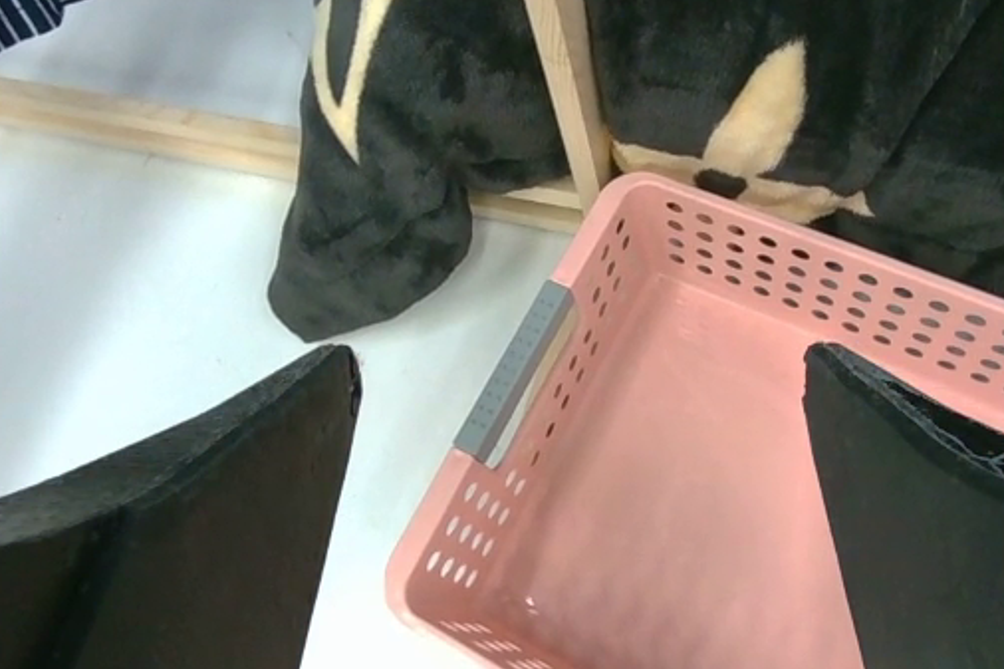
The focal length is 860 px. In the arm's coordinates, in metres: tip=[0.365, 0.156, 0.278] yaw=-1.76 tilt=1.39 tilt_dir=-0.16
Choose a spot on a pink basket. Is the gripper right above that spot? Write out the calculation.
Pink basket: at (616, 558)
Going straight down, the gripper lands at: (665, 584)
Error right in the image ≈ -0.022 m
Error up in the image ≈ 0.012 m
Image right, in the arm's axes = (cos(yaw), sin(yaw)) = (cos(-1.76), sin(-1.76)) = (-0.188, -0.982)
Image up, in the arm's axes = (-sin(yaw), cos(yaw)) = (0.982, -0.188)
Move = error right × image right + error up × image up = -0.022 × (-0.188, -0.982) + 0.012 × (0.982, -0.188) = (0.016, 0.019) m
Target = tip + move = (0.365, 0.156) + (0.016, 0.019) = (0.381, 0.175) m
Distance to move = √(0.016² + 0.019²) = 0.025 m
Lined up (within 0.02 m)? 0.025 ≥ 0.02, so no
